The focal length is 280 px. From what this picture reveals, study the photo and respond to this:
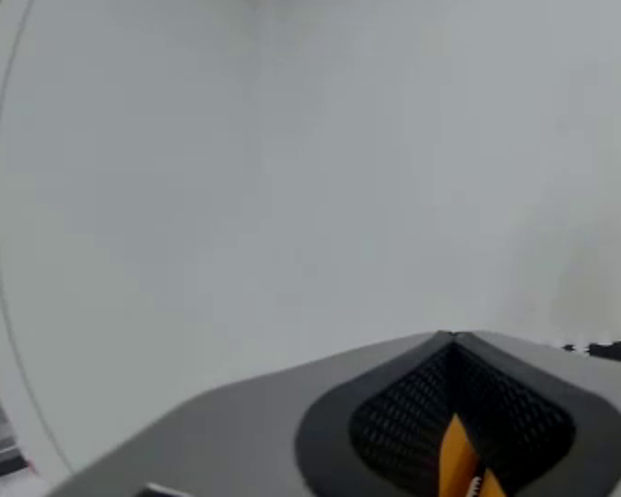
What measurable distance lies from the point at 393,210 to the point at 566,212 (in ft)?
1.647

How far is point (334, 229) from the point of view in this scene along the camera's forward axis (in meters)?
1.001

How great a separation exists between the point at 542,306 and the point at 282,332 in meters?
1.031

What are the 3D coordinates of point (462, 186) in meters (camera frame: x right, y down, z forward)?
(0.404, -0.165, 0.666)

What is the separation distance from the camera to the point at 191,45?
98.9cm

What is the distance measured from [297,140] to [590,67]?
101.6cm

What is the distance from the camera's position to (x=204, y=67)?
1.037m

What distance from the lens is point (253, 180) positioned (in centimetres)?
121.1

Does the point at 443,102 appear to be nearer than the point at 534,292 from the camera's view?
No

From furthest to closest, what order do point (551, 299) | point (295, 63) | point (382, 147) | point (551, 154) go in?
point (295, 63), point (382, 147), point (551, 299), point (551, 154)

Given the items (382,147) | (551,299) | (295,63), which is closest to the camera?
(551,299)

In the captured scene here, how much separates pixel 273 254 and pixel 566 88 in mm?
1208

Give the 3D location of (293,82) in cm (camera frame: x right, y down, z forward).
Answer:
(-10.8, -65.4, 105.4)

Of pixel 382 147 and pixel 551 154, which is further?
pixel 382 147

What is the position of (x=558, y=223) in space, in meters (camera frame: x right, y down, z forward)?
(0.597, -0.041, 0.500)

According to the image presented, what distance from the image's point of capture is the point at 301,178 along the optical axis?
1.078 metres

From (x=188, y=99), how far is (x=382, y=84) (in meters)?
0.729

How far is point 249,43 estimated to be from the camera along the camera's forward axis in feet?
3.766

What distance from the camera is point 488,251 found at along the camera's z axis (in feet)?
2.116

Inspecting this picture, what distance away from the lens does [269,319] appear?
1.250m

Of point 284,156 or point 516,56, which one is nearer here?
point 516,56

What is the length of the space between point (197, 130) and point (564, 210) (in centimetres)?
124.2

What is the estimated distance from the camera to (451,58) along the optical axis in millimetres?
617
